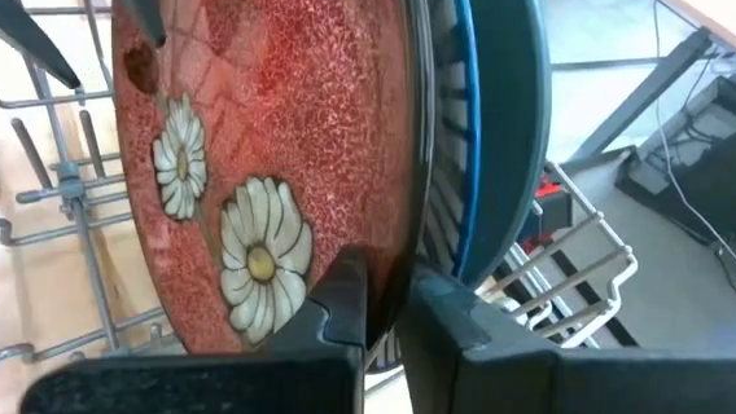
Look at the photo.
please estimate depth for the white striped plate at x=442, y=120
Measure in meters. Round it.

About 0.09 m

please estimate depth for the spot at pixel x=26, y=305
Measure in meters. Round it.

About 0.20 m

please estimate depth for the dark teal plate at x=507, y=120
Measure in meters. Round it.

About 0.10 m

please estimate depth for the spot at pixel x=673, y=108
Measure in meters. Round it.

About 1.86 m

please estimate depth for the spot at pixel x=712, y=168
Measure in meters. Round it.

About 1.72 m

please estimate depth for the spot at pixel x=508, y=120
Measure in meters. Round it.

About 0.10 m

